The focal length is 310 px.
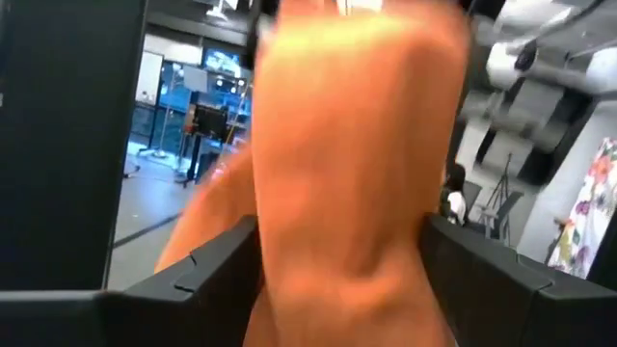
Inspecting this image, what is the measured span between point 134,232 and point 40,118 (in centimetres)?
154.2

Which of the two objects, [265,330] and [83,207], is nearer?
[265,330]

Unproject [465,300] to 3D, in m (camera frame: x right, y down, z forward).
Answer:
(0.039, 0.031, 0.078)

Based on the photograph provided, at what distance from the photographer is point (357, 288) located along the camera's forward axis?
0.091 metres

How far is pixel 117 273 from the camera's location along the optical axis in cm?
216.5

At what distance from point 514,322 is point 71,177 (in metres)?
1.887

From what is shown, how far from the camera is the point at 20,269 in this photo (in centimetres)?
156.0

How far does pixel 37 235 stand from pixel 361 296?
201.7 cm

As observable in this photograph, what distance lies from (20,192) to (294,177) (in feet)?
6.409

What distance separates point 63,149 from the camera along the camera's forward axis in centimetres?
146.9

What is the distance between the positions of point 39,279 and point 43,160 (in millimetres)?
635

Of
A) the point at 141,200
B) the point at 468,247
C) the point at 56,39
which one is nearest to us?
the point at 468,247

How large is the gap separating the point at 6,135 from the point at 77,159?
286 millimetres

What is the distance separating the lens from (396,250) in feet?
0.315

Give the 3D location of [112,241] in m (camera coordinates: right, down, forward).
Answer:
(-1.070, 0.349, 1.661)

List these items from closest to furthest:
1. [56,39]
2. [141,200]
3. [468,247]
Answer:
[468,247] < [56,39] < [141,200]

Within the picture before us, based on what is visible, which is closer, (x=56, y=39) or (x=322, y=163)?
(x=322, y=163)

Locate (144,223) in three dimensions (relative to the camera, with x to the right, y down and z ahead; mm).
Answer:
(-1583, 441, 2934)

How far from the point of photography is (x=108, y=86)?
146.3 centimetres

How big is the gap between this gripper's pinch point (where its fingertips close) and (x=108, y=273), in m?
2.047

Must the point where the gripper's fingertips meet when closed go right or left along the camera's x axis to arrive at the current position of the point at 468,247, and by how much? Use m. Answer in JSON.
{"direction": "right", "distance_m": 0.029}

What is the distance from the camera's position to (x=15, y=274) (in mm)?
1562

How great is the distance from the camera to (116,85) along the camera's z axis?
147.1 centimetres

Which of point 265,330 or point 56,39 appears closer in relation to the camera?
point 265,330

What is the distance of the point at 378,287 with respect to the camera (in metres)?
0.091

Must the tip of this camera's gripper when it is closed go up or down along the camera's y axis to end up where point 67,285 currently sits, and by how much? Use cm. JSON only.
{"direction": "down", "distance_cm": 56.1}

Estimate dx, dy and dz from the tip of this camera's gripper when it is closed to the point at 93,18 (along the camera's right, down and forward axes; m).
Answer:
(-0.991, -0.731, 1.282)
